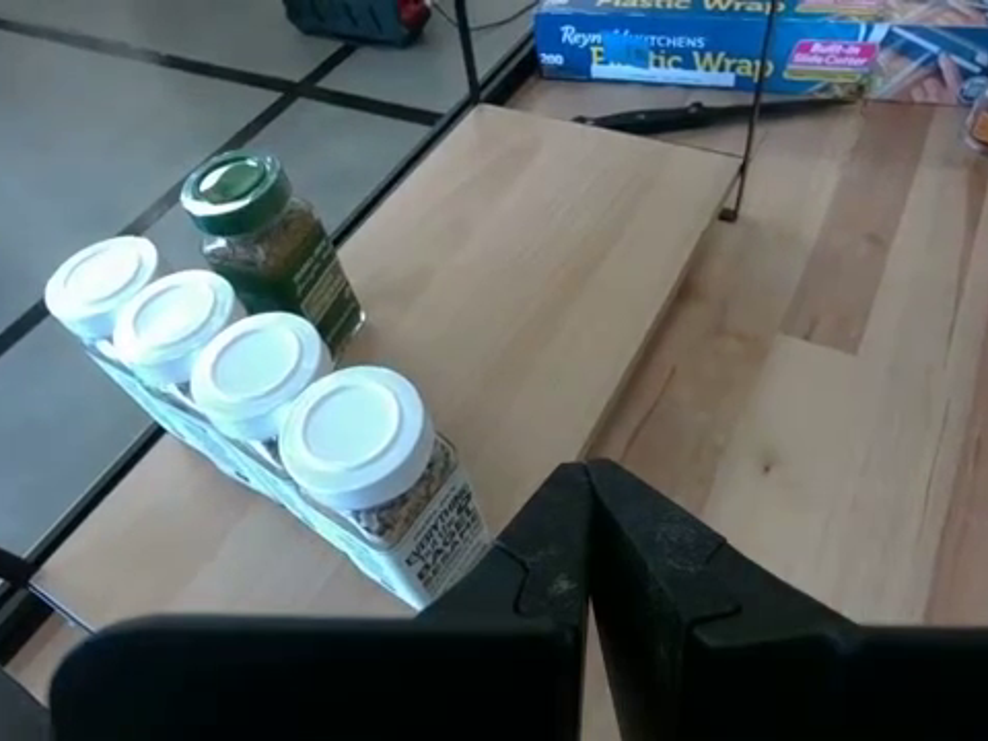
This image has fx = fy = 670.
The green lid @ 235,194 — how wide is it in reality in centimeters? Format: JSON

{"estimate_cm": 4.0}

